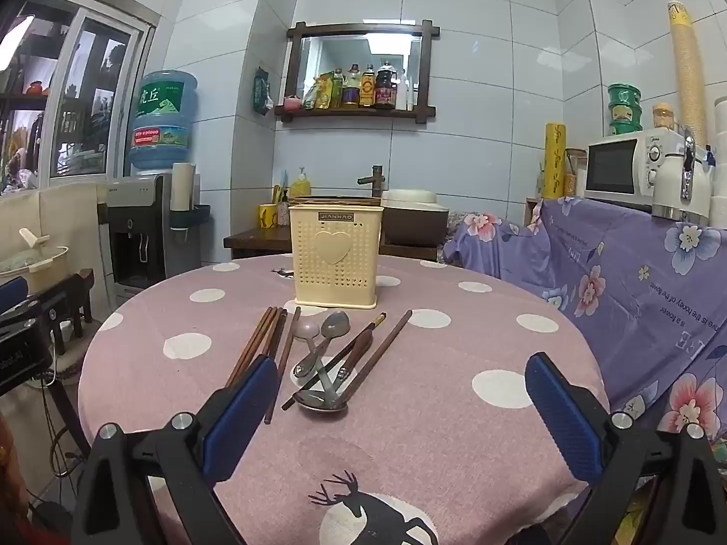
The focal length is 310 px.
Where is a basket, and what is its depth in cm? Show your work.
Position in the image: (334, 239)
Edges: (292, 253), (377, 257)
Apparent size = sqrt((377 - 292)^2 + (257 - 253)^2) = 85 px
Physical size: about 13.2 cm
Depth = focal length * physical size / apparent size = 310 * 13.2 / 85 = 48.1 cm
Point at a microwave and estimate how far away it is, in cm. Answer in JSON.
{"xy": [624, 162], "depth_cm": 78.9}
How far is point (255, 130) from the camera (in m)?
1.16
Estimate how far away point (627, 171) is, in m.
0.77
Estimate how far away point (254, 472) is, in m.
0.16
